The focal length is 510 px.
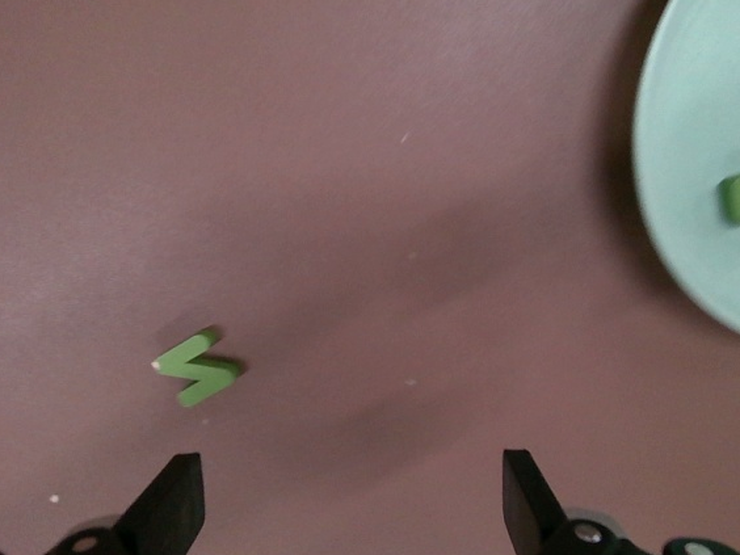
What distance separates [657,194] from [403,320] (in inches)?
4.75

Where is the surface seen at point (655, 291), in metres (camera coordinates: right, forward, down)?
(0.133, 0.231, 0.007)

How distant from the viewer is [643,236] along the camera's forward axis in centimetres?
22.4

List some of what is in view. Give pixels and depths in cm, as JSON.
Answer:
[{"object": "plate", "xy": [738, 116], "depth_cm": 20.6}]

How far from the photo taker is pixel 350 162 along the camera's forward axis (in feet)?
0.729

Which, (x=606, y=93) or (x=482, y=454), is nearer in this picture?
(x=606, y=93)

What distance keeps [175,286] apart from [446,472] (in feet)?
0.543

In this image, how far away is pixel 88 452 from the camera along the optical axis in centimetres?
26.9

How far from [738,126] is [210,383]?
0.262 metres

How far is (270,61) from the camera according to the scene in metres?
0.213

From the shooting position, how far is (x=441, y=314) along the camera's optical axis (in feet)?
0.785

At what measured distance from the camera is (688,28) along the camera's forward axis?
0.196 metres

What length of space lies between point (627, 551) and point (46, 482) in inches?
11.45

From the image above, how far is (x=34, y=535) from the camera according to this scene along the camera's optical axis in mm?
286

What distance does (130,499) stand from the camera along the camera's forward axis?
0.277 m

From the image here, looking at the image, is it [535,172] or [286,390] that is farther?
[286,390]

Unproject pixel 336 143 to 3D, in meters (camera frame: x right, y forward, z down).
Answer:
(-0.014, 0.221, -0.058)
